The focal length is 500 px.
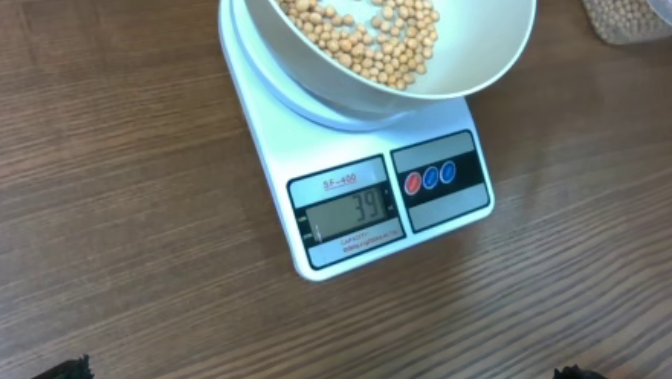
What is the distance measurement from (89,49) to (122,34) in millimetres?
21

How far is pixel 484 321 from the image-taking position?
336 mm

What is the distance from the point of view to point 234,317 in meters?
0.280

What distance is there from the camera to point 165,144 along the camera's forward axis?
29.0 centimetres

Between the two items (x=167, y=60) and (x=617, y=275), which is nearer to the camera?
(x=167, y=60)

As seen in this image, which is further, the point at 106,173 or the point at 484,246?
the point at 484,246

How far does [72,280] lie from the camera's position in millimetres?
256

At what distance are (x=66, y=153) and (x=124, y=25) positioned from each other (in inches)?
3.37

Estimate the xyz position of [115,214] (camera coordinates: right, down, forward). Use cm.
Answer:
(-12.1, 1.4, 27.1)

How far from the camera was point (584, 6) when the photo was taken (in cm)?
44.5

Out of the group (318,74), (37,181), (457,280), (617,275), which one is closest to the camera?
(318,74)

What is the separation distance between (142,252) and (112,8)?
0.482 ft

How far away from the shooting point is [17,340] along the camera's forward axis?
0.794ft

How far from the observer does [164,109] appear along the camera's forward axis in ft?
0.968

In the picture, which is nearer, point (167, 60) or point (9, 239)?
point (9, 239)

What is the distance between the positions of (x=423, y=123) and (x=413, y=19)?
6.5 cm

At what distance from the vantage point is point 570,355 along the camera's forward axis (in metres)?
0.357

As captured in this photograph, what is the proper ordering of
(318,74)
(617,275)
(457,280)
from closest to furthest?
(318,74)
(457,280)
(617,275)

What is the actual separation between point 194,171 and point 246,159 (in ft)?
0.105

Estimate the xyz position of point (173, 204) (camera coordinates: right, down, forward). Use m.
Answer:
(-0.093, 0.009, 0.283)

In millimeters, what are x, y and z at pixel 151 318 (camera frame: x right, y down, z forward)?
(-100, 70, 265)

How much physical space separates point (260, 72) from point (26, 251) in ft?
0.506

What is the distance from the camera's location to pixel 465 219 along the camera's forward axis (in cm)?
33.2
